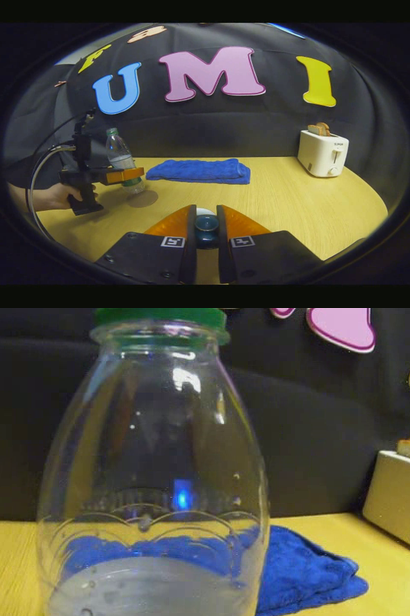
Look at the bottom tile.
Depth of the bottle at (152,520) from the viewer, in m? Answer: 0.067 m.
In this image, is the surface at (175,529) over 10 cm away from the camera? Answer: No.
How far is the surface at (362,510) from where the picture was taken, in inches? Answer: 25.1 in.
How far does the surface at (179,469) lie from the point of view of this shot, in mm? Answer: 68 mm.
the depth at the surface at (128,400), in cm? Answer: 6.8 cm.
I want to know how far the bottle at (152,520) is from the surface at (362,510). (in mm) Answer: 691 mm.
